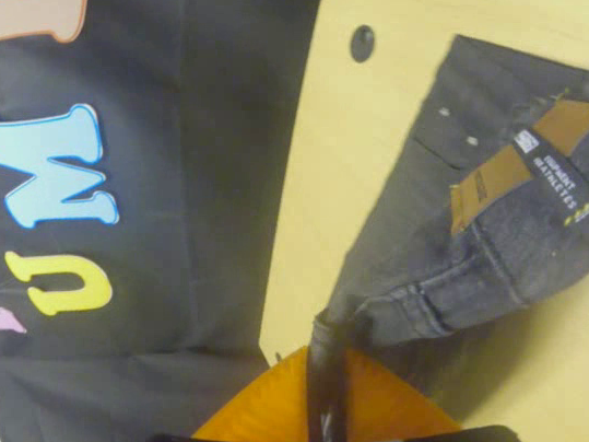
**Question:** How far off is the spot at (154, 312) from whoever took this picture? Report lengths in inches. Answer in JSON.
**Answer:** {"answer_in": 46.3}

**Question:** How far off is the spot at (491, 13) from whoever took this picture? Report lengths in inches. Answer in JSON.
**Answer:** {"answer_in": 9.1}

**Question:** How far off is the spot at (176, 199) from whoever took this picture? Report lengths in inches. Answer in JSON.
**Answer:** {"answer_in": 32.7}

